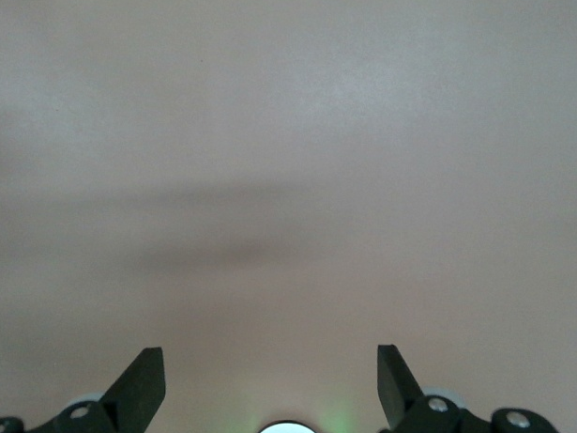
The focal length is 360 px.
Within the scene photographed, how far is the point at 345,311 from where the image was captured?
0.652 metres

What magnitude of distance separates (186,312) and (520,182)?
616mm

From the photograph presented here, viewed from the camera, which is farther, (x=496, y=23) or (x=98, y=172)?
(x=98, y=172)

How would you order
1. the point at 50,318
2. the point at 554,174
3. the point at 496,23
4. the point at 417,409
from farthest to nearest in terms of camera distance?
1. the point at 50,318
2. the point at 554,174
3. the point at 496,23
4. the point at 417,409

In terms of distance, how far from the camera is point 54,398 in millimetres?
709

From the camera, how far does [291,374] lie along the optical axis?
685mm

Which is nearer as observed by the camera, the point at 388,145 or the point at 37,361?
the point at 388,145

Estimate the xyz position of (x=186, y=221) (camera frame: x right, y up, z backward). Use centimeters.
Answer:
(-17.4, -0.8, -62.2)

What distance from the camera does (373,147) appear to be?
58.6 centimetres

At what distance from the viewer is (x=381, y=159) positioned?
58.9 cm

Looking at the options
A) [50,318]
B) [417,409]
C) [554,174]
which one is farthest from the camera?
[50,318]

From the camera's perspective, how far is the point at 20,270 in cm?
65.0

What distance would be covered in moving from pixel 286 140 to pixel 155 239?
0.926 feet

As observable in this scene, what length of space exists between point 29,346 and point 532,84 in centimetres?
98.2

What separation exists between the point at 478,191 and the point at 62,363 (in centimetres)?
81.7

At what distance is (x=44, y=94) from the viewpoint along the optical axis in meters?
0.581

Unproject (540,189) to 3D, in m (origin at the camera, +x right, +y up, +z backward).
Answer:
(0.418, 0.045, -0.588)

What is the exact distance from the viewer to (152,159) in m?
0.600

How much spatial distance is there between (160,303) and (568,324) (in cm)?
73.9

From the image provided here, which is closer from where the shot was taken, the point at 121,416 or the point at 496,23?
the point at 121,416

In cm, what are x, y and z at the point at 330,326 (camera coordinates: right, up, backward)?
(7.7, -20.0, -66.0)

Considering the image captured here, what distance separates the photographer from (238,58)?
0.560m

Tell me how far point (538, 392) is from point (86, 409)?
832mm
